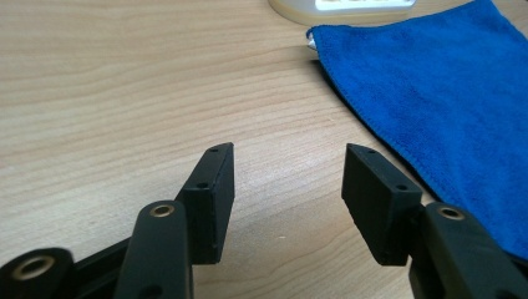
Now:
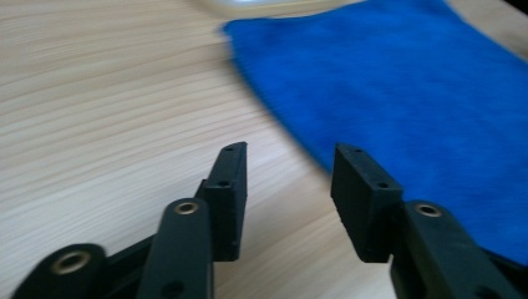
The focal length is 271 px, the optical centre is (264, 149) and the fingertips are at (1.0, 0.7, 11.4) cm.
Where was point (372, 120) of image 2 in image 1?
[444, 122]
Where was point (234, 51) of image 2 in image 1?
[319, 53]
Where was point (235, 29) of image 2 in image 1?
[320, 33]
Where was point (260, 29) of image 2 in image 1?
[342, 34]
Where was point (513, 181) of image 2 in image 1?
out of view
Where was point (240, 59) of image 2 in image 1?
[325, 60]
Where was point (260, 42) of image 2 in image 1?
[342, 47]
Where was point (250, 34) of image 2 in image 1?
[333, 38]
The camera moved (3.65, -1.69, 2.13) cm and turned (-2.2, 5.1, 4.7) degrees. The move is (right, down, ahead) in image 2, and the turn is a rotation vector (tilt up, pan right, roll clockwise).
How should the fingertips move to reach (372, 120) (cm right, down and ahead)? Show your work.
In image 1: (444, 122)
Lens distortion: small
Without the rotation = (444, 122) rotated by (2.2, -5.1, -4.7) degrees = (409, 100)
Shift in x = 409 − 372 = 37 px
Pixels from centre = 409 − 264 = 145 px
Depth = (focal length × move right − pixels from centre × move ahead) ÷ shift = (271 × 3.65 − 145 × 2.13) ÷ 37 = (989.15 − 308.85) ÷ 37 = 680.3 ÷ 37 = 18.4 cm
Right of the camera = (x − centre x) × depth ÷ focal length = (372 − 264) × 18.4 ÷ 271 = 7.3 cm
Down from the camera = (y − centre y) × depth ÷ focal length = (120 − 149) × 18.4 ÷ 271 = -2.0 cm
Offset = (right, down, depth) − fingertips = (7.3, -2.0, 18.4) − (1.0, 0.7, 11.4) = (6.3, -2.7, 7.0) cm
Between the fingers? no
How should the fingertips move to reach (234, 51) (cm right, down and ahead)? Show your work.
In image 1: (319, 53)
Lens distortion: small
Without the rotation = (319, 53) rotated by (2.2, -5.1, -4.7) degrees = (286, 39)
Shift in x = 286 − 234 = 52 px
Pixels from centre = 286 − 264 = 22 px
Depth = (focal length × move right − pixels from centre × move ahead) ÷ shift = (271 × 3.65 − 22 × 2.13) ÷ 52 = (989.15 − 46.86) ÷ 52 = 942.29 ÷ 52 = 18.1 cm
Right of the camera = (x − centre x) × depth ÷ focal length = (234 − 264) × 18.1 ÷ 271 = -2.0 cm
Down from the camera = (y − centre y) × depth ÷ focal length = (51 − 149) × 18.1 ÷ 271 = -6.5 cm
Offset = (right, down, depth) − fingertips = (-2.0, -6.5, 18.1) − (1.0, 0.7, 11.4) = (-3.0, -7.2, 6.7) cm
Between the fingers? no
